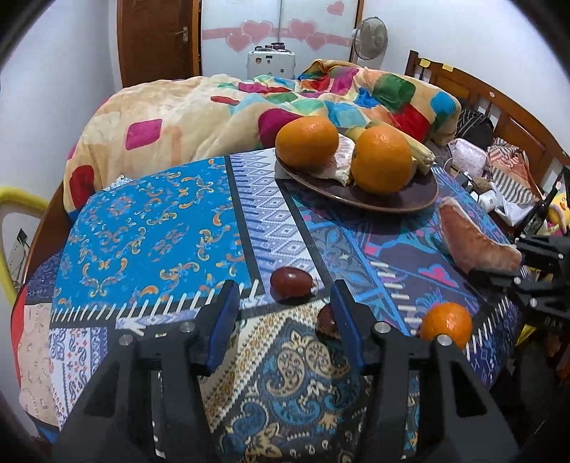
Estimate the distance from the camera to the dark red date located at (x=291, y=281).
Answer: ~12.9 centimeters
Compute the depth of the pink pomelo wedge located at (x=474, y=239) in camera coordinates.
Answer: ~13.4 centimeters
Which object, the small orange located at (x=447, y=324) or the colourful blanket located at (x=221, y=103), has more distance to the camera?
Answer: the colourful blanket
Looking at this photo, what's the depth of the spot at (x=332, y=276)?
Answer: ~14.9 centimeters
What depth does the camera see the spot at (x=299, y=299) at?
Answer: ~13.6 centimeters
